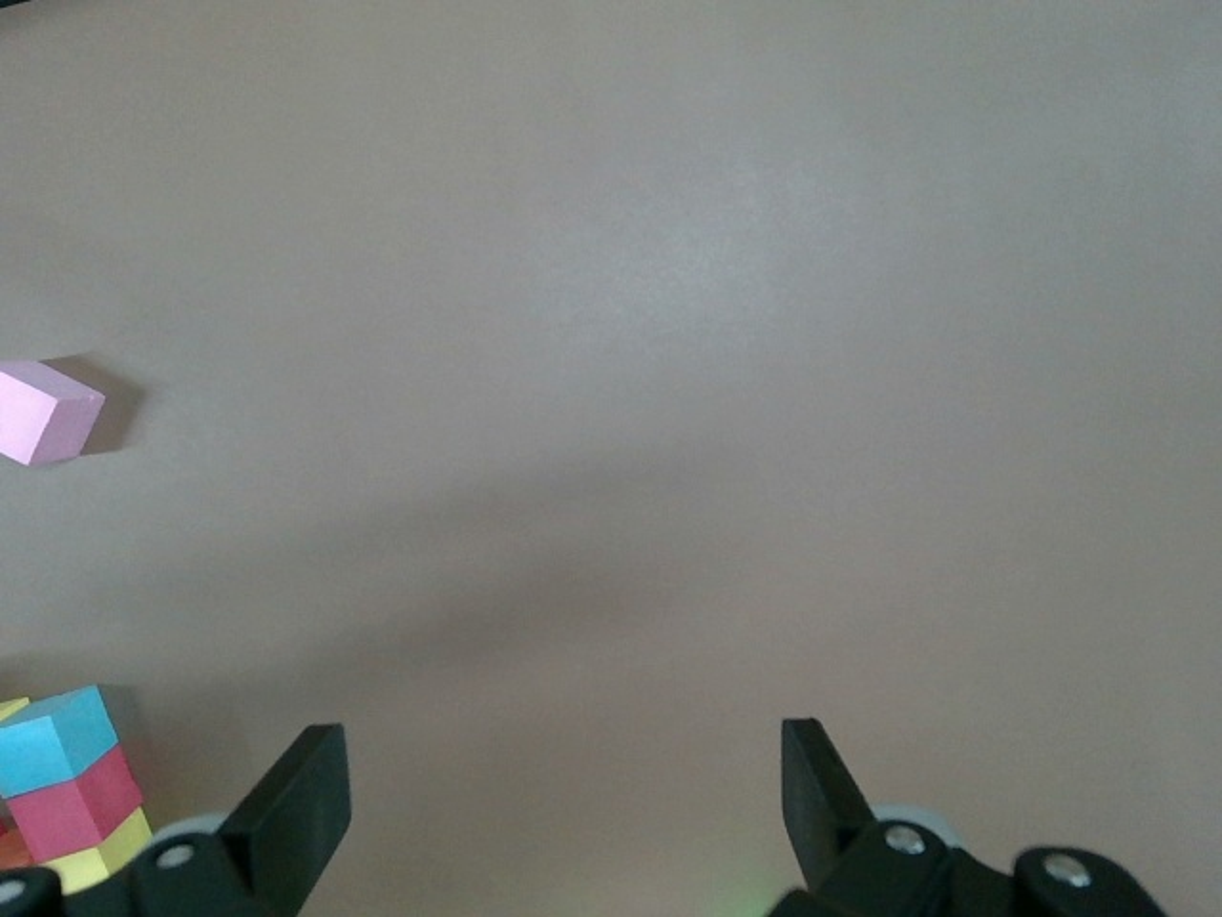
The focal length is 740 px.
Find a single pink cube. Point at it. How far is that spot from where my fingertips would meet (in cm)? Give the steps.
Where the fingertips would meet: pixel (566, 730), depth ~ 16.4 cm
Single pink cube: pixel (46, 411), depth ~ 56.3 cm
Forward = object depth - fingertip depth = 56.3 - 16.4 = 39.9 cm
Right of the fingertips ~ -42.7 cm
Down from the fingertips ~ -9.8 cm
Straight-line distance = sqrt(forward**2 + right**2 + down**2) = sqrt(39.9**2 + (-42.7)**2 + (-9.8)**2) = 59.3 cm
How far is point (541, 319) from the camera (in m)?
0.624
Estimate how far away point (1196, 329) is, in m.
0.634
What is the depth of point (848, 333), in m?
0.630
